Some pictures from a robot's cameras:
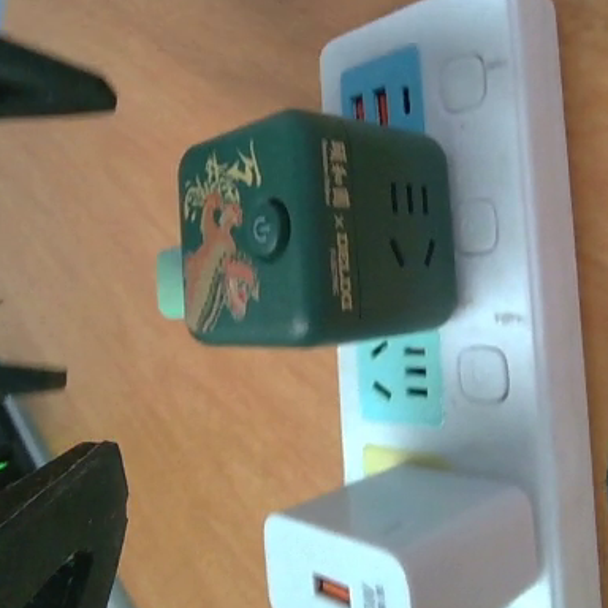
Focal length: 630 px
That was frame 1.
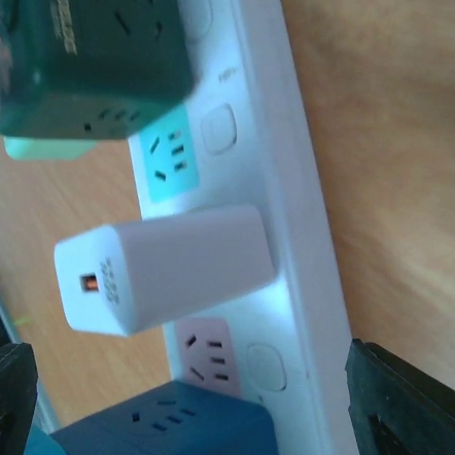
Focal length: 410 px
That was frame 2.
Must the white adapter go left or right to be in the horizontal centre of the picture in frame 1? left
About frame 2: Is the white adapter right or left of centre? left
